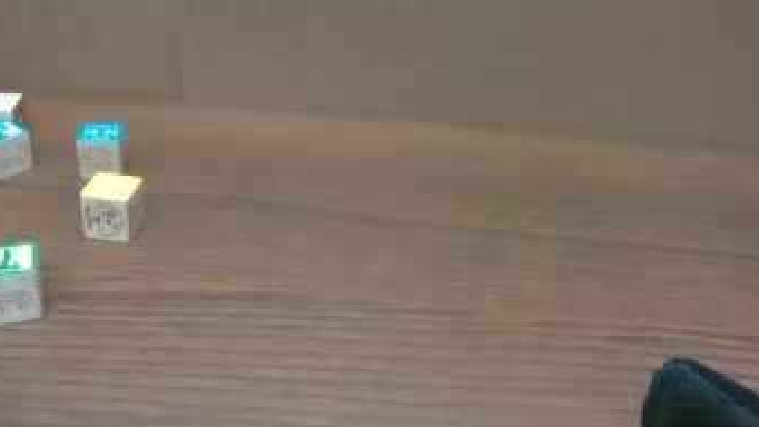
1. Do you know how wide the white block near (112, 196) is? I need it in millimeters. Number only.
36
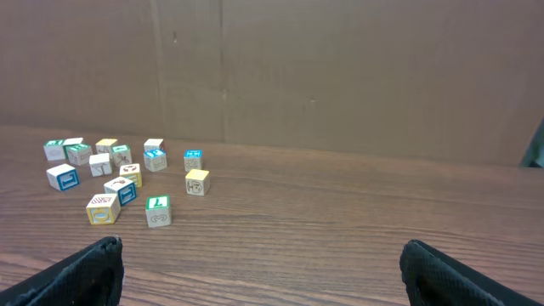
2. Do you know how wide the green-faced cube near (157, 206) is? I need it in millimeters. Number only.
31
